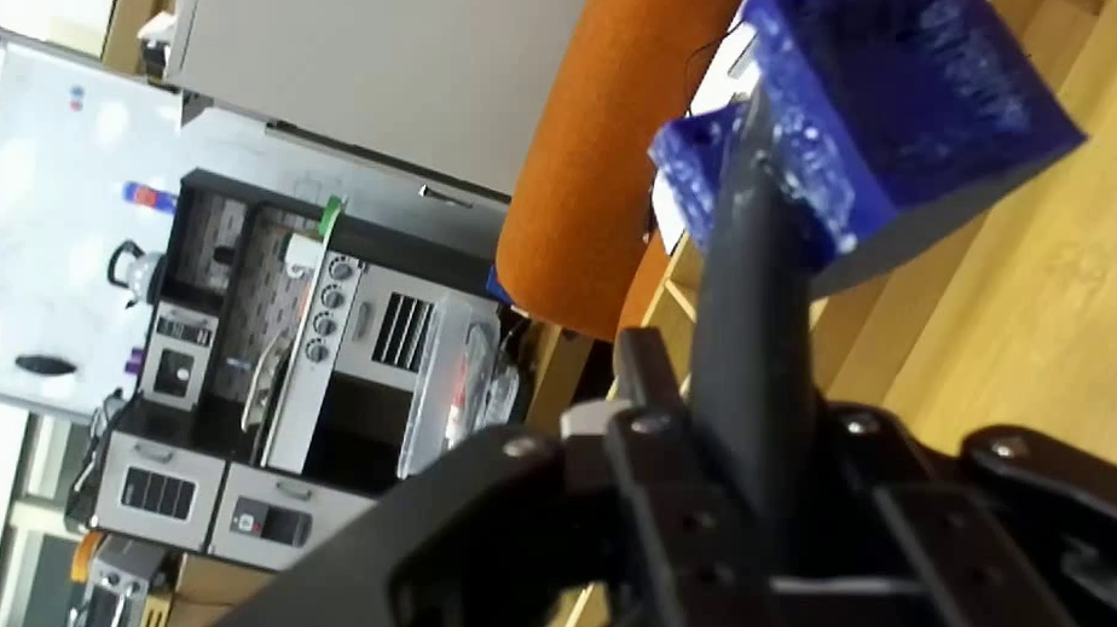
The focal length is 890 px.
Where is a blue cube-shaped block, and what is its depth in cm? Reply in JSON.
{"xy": [910, 83], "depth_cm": 13.8}
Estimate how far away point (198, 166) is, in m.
2.023
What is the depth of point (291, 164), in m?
2.062
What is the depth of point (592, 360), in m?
1.941
